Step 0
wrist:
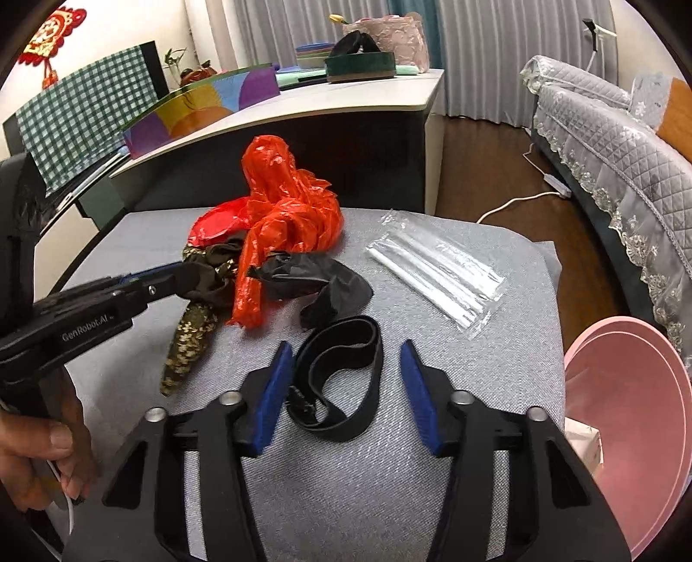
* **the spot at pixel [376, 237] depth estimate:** 216 mm
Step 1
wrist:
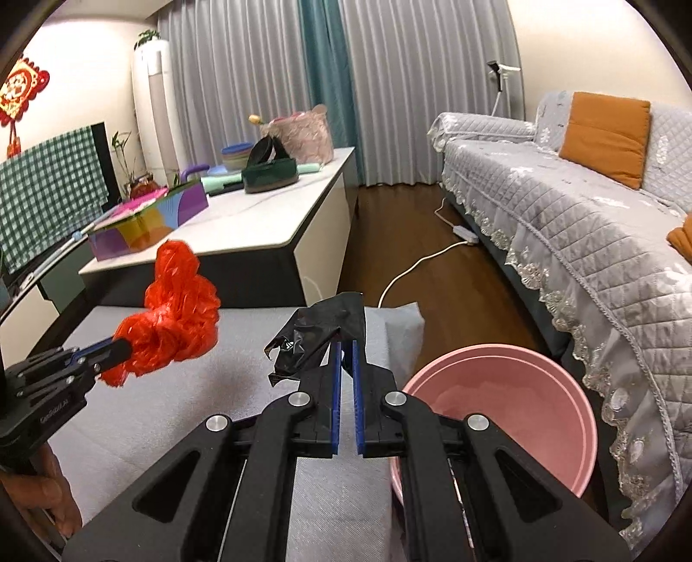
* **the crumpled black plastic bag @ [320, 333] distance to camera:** 132 mm
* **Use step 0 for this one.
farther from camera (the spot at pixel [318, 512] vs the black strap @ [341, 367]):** the black strap @ [341, 367]
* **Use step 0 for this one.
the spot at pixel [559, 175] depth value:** 842 mm
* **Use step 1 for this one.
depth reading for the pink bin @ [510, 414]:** 315 mm
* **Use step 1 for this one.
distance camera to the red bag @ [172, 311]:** 179 mm
